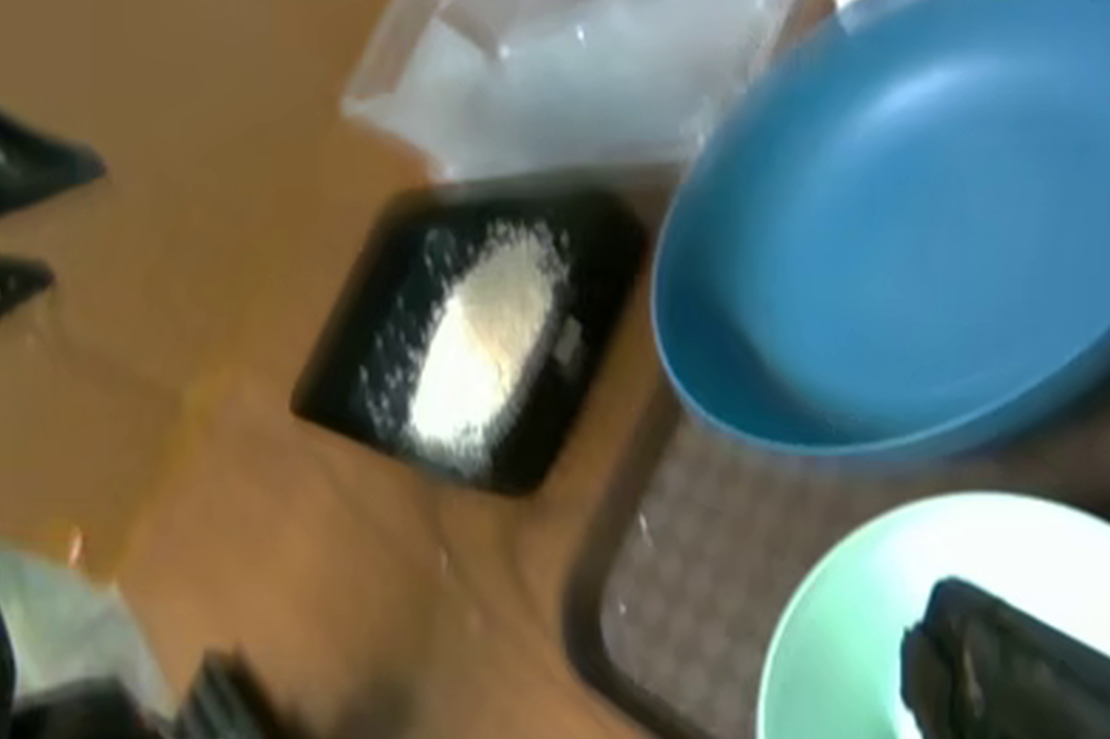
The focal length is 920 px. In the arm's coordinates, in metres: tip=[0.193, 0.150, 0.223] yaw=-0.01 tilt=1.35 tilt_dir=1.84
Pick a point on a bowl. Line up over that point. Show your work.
Bowl: pixel (1060, 562)
Spot straight below the gripper: below the image
Gap right in the image ≈ 0.008 m
Gap up in the image ≈ 0.086 m
Image right, in the arm's axes = (cos(yaw), sin(yaw)) = (cos(-0.01), sin(-0.01)) = (1.000, -0.010)
Image up, in the arm's axes = (-sin(yaw), cos(yaw)) = (0.010, 1.000)
Move = gap right × image right + gap up × image up = 0.008 × (1.000, -0.010) + 0.086 × (0.010, 1.000) = (0.009, 0.086) m
Target = tip + move = (0.193, 0.150) + (0.009, 0.086) = (0.202, 0.236) m
Distance to move = √(0.009² + 0.086²) = 0.086 m
Already lined up (within 0.02 m)? 0.086 ≥ 0.02, so no
